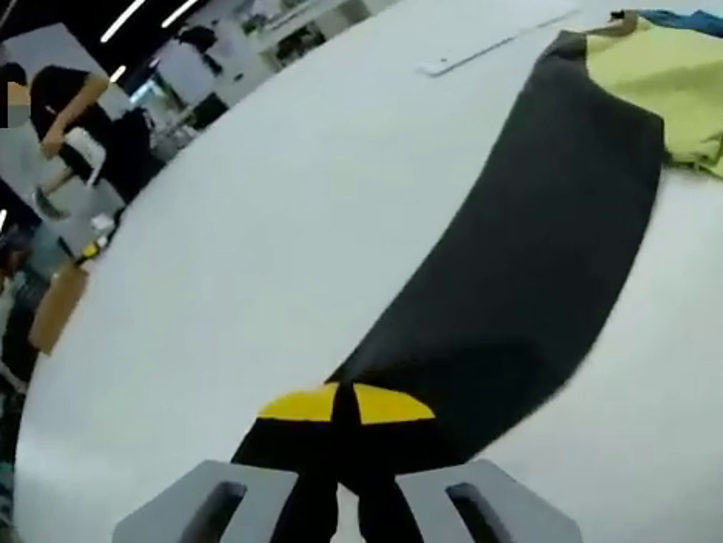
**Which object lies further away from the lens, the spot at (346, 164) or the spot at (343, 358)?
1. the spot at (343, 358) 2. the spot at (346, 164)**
2

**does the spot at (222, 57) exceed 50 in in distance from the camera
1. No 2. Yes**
2

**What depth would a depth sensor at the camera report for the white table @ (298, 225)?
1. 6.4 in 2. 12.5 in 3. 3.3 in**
2

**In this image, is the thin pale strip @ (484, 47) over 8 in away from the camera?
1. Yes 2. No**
1

